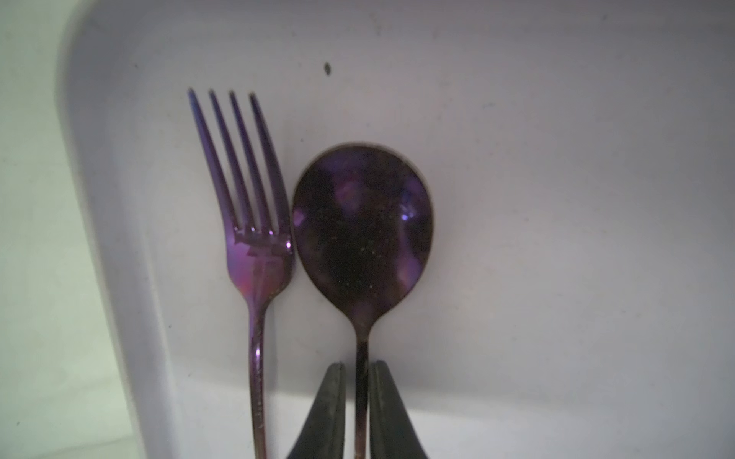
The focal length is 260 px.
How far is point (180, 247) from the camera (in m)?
0.094
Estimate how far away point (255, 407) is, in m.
0.102
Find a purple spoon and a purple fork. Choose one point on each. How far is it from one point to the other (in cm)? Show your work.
Purple spoon: pixel (362, 230), depth ≈ 7.6 cm
Purple fork: pixel (255, 246), depth ≈ 8.5 cm
Gap in the image plane ≈ 3.6 cm
Depth gap = 8.5 - 7.6 = 0.9 cm
Distance = √(gap in the image plane² + depth gap²) = √(3.6² + 0.9²) = 3.7 cm
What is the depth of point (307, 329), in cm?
9.6
